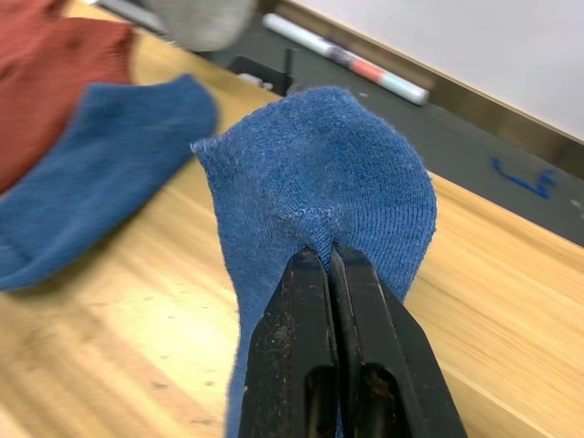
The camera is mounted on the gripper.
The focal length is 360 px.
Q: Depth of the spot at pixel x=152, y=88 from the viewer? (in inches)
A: Around 9.7 in.
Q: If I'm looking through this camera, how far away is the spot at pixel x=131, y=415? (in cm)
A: Around 16.0 cm.
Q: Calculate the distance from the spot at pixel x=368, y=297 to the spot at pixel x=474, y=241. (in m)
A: Around 0.155 m.
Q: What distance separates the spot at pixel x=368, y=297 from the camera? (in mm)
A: Around 71 mm.
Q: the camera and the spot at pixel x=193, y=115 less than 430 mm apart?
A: Yes.
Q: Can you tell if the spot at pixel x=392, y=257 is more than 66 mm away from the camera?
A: Yes.
